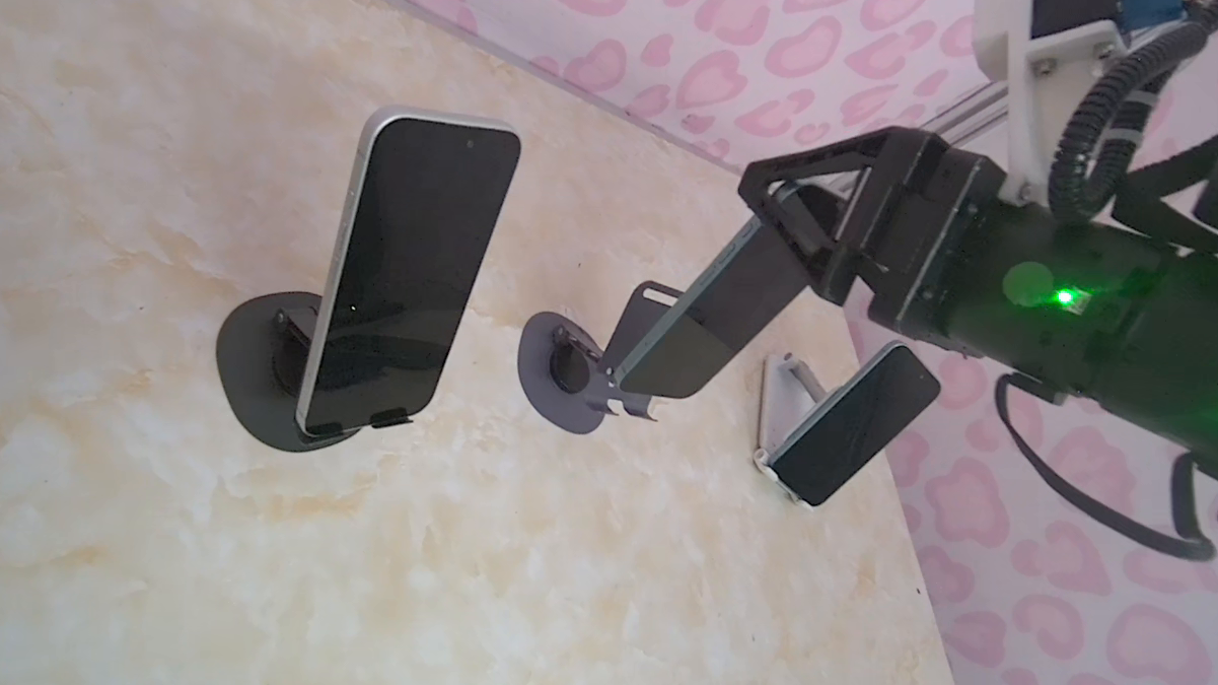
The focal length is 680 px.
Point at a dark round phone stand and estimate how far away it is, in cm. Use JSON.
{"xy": [260, 339], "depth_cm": 35.3}
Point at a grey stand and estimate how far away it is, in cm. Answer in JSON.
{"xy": [571, 390], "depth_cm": 48.0}
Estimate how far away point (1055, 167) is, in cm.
23.7
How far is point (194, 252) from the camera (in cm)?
35.0
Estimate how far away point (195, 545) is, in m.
0.304
